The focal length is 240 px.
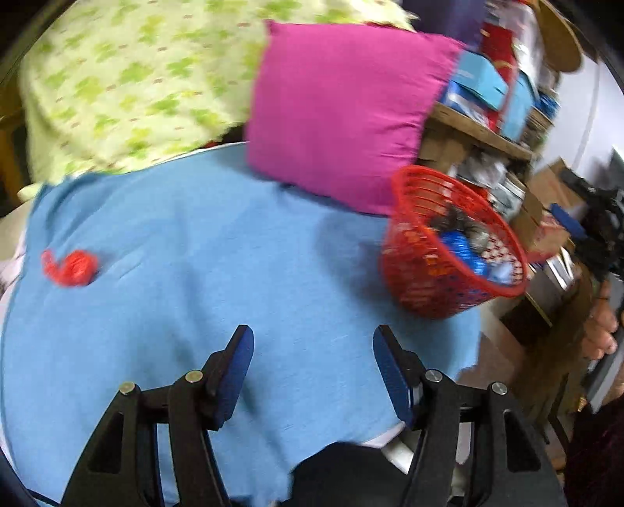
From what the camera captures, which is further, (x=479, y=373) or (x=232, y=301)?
(x=479, y=373)

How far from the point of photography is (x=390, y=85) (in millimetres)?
260

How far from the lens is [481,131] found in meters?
0.45

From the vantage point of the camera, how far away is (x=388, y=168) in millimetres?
341

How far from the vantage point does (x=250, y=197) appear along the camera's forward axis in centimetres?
43.1

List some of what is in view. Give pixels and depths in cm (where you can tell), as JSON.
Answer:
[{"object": "crumpled red scrap", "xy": [70, 268]}, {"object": "red basket", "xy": [449, 254], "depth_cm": 20.2}, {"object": "blue sheet", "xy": [203, 242], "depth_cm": 33.9}]

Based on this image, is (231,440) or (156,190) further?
(156,190)

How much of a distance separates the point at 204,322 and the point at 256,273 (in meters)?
0.10

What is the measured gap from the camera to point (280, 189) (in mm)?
459

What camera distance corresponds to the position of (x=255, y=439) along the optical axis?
0.18 m

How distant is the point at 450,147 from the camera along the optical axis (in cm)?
48.6

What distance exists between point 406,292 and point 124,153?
0.89 m

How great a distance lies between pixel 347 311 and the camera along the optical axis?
302mm

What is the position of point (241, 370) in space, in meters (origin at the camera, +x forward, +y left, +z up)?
(0.094, 0.030, -0.045)

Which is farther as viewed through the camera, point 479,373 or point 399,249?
point 479,373

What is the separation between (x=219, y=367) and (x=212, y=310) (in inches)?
8.25

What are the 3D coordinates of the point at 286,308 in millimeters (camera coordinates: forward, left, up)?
(291, 32, -50)

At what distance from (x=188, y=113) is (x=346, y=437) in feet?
3.17
